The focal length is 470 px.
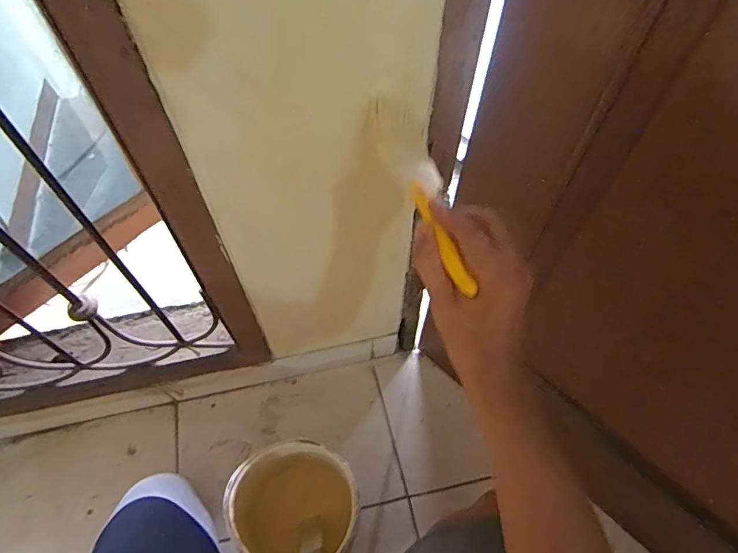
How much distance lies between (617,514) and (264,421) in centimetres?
62.5

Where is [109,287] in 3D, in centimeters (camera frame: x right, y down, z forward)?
(-62.9, 2.7, 109.4)

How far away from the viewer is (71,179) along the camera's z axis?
4.264 ft

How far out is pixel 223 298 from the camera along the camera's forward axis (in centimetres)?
65.2

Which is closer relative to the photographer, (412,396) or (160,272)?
(412,396)

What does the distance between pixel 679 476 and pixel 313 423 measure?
1.943ft

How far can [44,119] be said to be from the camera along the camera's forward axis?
4.262 ft

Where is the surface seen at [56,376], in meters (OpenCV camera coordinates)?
(-0.535, 0.171, 0.769)

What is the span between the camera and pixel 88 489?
80.6 centimetres

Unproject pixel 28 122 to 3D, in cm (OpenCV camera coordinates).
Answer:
(-96.2, -43.4, 126.5)

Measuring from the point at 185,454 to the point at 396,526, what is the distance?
401 millimetres

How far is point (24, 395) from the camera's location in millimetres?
775

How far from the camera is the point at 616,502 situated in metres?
0.793

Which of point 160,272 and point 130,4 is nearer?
point 130,4

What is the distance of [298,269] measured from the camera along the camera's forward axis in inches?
24.01

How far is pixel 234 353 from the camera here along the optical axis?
80.5cm

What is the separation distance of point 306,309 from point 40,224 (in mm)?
947

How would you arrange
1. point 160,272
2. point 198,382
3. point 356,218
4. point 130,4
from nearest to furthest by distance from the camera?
point 130,4, point 356,218, point 198,382, point 160,272

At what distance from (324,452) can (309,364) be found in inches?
9.17

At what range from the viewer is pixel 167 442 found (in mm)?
855

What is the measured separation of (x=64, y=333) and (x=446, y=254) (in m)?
0.797

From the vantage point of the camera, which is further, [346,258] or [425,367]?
[425,367]

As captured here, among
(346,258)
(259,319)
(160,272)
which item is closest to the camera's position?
(346,258)
